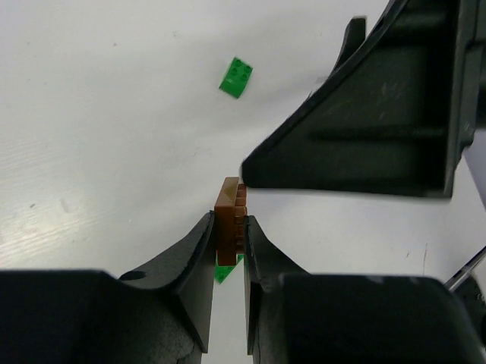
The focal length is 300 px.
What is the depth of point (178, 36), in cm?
40.9
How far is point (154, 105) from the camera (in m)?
0.382
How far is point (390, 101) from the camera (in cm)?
11.2
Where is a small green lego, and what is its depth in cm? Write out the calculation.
Pixel: (238, 73)
Edge pixels: (229, 93), (244, 63)
Size in the image = √((244 − 229)² + (93 − 63)²) = 34 px
Real size ≈ 4.9 cm
Distance from the camera = focal length × real size ÷ size in the image = 300 × 4.9 ÷ 34 = 43.2 cm
